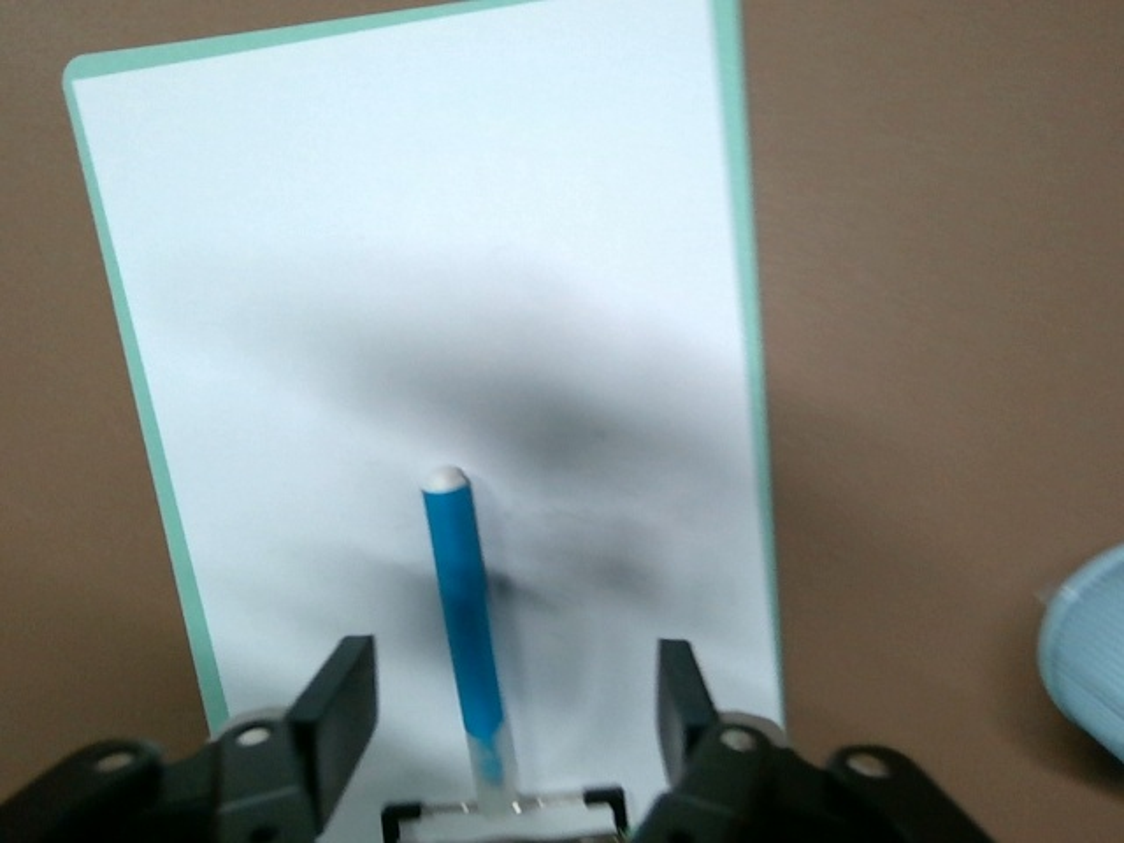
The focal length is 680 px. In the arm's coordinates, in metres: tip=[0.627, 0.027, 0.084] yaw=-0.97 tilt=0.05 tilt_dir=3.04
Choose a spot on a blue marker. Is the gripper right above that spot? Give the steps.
Blue marker: at (462, 583)
Spot straight below the gripper: (541, 553)
Error right in the picture ≈ -0.028 m
Error up in the picture ≈ -0.007 m
Picture right, in the arm's axes = (cos(yaw), sin(yaw)) = (cos(-0.97), sin(-0.97)) = (0.565, -0.825)
Picture up, in the arm's axes = (-sin(yaw), cos(yaw)) = (0.825, 0.565)
Move = error right × picture right + error up × picture up = -0.028 × (0.565, -0.825) + (-0.007) × (0.825, 0.565) = (-0.022, 0.019) m
Goal = tip + move = (0.627, 0.027) + (-0.022, 0.019) = (0.605, 0.046) m
Distance to move = √((-0.022)² + 0.019²) = 0.029 m
Lined up (within 0.02 m)? 0.029 ≥ 0.02, so no
